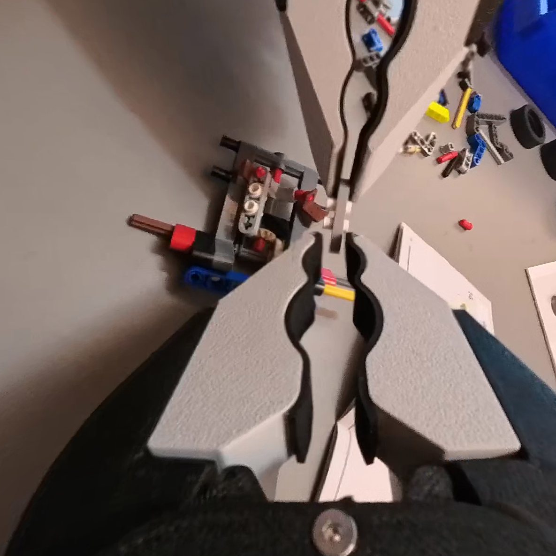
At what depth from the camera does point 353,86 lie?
241mm

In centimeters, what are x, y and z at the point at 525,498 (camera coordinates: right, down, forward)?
(3.8, 3.3, 5.2)

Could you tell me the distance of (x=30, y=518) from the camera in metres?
0.062

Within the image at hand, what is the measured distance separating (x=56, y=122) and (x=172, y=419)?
5.28 inches

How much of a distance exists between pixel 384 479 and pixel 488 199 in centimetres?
23.7

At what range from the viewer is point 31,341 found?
0.456ft

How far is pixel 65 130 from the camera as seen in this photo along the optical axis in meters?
0.157

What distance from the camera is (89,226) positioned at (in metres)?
0.154

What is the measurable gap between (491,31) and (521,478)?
0.462 metres

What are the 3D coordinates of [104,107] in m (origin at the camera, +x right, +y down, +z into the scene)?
(-0.067, -0.070, 0.165)

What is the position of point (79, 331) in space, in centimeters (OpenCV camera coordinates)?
(-6.7, 1.8, 14.6)

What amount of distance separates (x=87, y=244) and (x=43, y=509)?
0.351 ft

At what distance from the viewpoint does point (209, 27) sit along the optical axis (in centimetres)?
19.6

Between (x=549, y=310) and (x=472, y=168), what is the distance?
0.481 ft

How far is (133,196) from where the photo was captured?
0.163 meters

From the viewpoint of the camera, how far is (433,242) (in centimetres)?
24.9

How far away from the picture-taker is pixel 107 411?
75 millimetres
